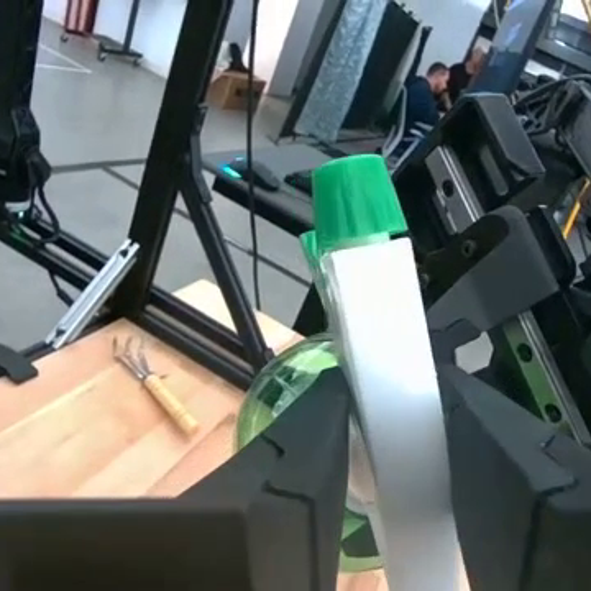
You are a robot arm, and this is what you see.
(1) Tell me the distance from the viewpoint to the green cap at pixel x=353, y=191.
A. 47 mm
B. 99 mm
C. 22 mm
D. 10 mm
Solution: B
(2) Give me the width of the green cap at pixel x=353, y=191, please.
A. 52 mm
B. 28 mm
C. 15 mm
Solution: C
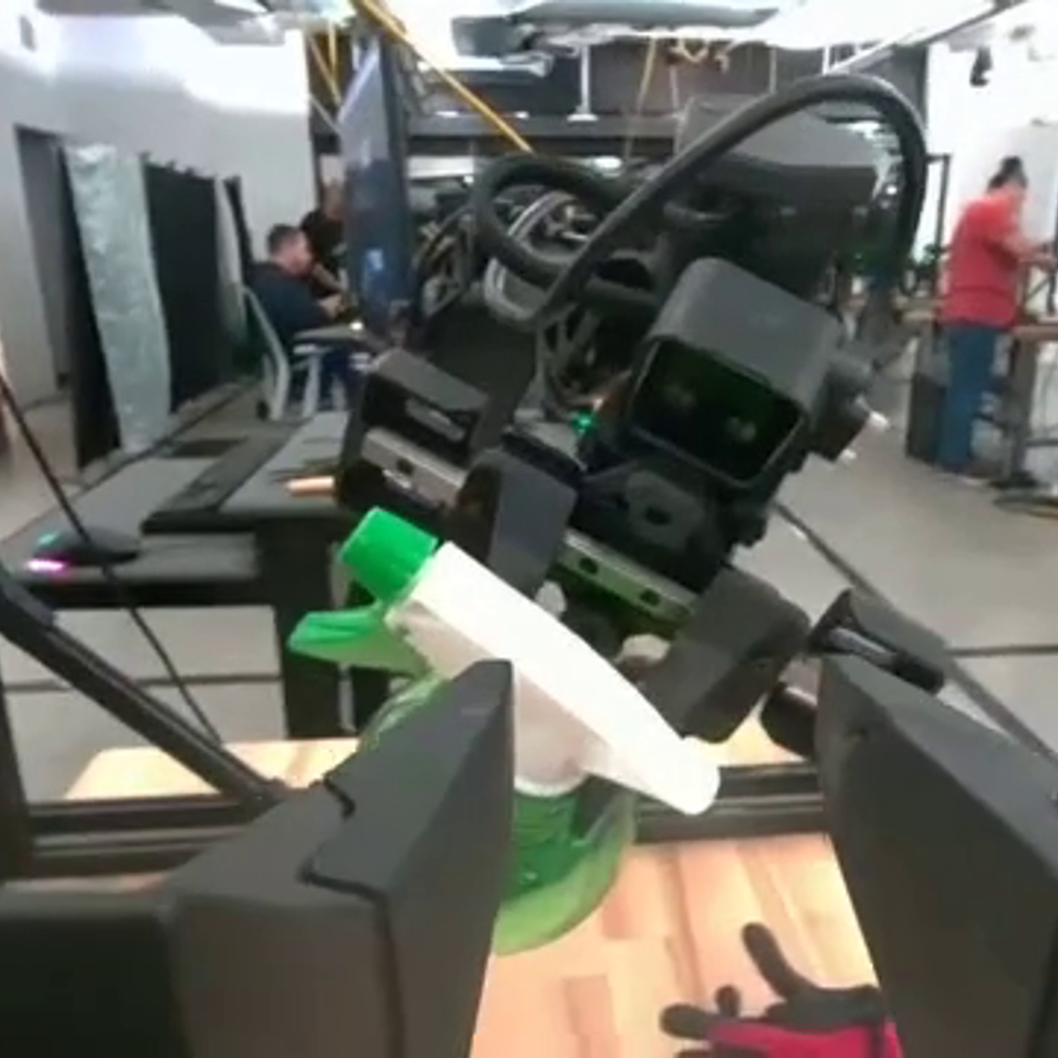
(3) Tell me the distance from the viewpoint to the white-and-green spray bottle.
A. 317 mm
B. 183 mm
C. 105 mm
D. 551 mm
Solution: B
